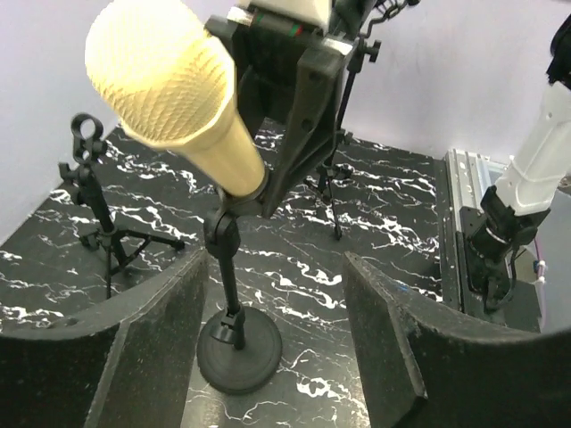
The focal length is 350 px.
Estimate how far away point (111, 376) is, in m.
0.06
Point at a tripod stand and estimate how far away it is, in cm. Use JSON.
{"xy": [108, 235], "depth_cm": 46.5}
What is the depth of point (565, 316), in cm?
57.1
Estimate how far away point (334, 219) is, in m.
0.65
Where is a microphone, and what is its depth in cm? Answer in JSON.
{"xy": [165, 75], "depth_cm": 12.1}
